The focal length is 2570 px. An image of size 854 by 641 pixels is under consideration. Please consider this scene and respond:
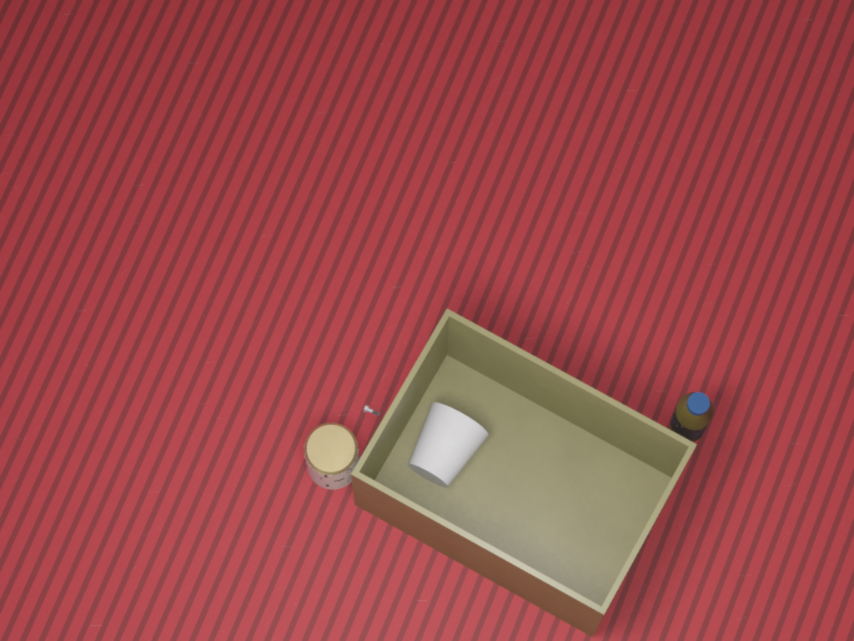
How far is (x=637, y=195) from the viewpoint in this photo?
372.5 centimetres

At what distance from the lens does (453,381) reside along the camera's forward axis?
3651 mm

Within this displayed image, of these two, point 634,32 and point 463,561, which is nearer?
point 463,561

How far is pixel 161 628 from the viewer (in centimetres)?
356.2

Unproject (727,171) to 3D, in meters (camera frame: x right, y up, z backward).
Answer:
(0.437, 0.217, -3.736)

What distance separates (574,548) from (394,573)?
253 millimetres

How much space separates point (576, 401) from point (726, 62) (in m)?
0.609

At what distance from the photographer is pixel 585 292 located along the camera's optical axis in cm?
368.8

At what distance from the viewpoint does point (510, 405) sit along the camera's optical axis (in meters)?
3.642

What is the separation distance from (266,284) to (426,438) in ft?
1.125

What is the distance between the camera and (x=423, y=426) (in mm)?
3575

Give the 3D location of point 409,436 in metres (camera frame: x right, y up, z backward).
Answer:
(-0.024, -0.164, -3.630)

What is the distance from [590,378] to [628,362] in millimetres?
60

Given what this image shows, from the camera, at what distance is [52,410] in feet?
11.940

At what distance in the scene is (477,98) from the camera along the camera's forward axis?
12.341ft

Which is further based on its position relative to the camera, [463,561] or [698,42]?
[698,42]
